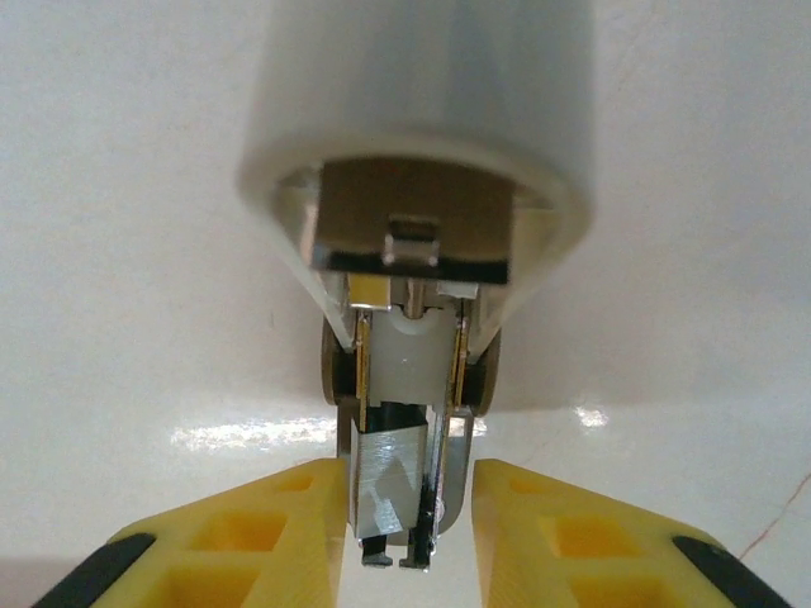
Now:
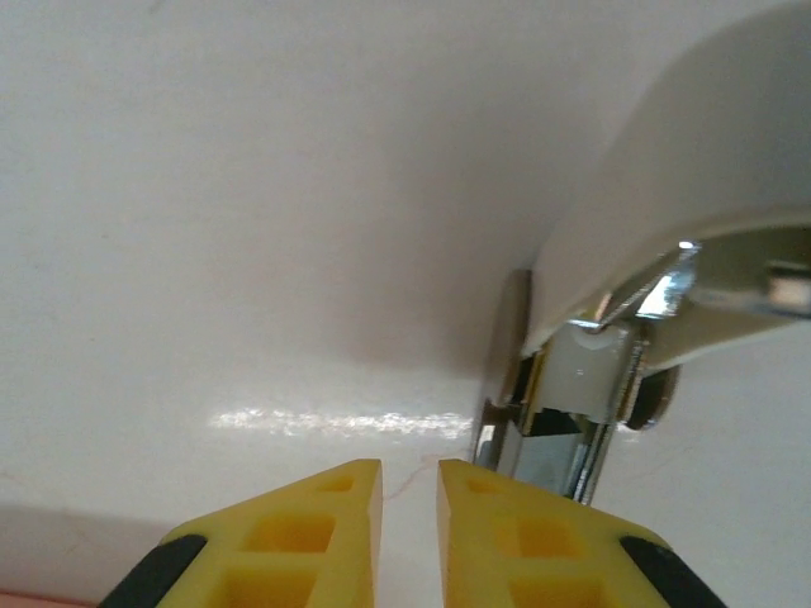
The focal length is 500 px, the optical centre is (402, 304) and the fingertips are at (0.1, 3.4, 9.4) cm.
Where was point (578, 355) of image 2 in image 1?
[400, 342]
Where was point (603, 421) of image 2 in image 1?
[442, 409]
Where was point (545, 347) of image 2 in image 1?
[361, 337]
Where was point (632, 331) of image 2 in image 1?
[454, 312]
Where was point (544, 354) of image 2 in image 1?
[363, 344]
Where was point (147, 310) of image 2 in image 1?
out of view
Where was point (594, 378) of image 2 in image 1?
[423, 364]
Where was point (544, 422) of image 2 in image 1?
[385, 416]
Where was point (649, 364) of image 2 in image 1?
[469, 345]
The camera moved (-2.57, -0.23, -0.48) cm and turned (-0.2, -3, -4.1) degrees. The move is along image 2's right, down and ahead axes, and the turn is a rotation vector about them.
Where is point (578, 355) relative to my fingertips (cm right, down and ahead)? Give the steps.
Same point in image 1: (400, 342)
Lens distortion: small
With the camera's turn undone = (400, 342) rotated by (0.2, 3, 4.1) degrees = (424, 341)
Parallax in x = 424 - 578 = -154 px
Pixels from centre = 424 - 402 = 22 px
Depth = (focal length * move right - pixels from centre * move ahead) / parallax = (500 * (-2.57) - 22 * (-0.48)) / (-154) = (-1285 - (-10.56)) / (-154) = -1274.44 / (-154) = 8.3 cm
Right of the camera = (x - centre x) * depth / focal length = (578 - 402) * 8.3 / 500 = 2.9 cm
Down from the camera = (y - centre y) * depth / focal length = (355 - 304) * 8.3 / 500 = 0.8 cm
From the fingertips = (right, down, depth) - fingertips = (2.9, 0.8, 8.3) - (0.1, 3.4, 9.4) = (2.8, -2.6, -1.1) cm
Between the fingers? no
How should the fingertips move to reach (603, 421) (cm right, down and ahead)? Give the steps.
Same point in image 1: (442, 409)
Lens distortion: small
With the camera's turn undone = (442, 409) rotated by (0.2, 3, 4.1) degrees = (461, 411)
Parallax in x = 461 - 603 = -142 px
Pixels from centre = 461 - 402 = 59 px
Depth = (focal length * move right - pixels from centre * move ahead) / parallax = (500 * (-2.57) - 59 * (-0.48)) / (-142) = (-1285 - (-28.32)) / (-142) = -1256.68 / (-142) = 8.8 cm
Right of the camera = (x - centre x) * depth / focal length = (603 - 402) * 8.8 / 500 = 3.5 cm
Down from the camera = (y - centre y) * depth / focal length = (421 - 304) * 8.8 / 500 = 2.1 cm
From the fingertips = (right, down, depth) - fingertips = (3.5, 2.1, 8.8) - (0.1, 3.4, 9.4) = (3.4, -1.3, -0.6) cm
Between the fingers? maybe
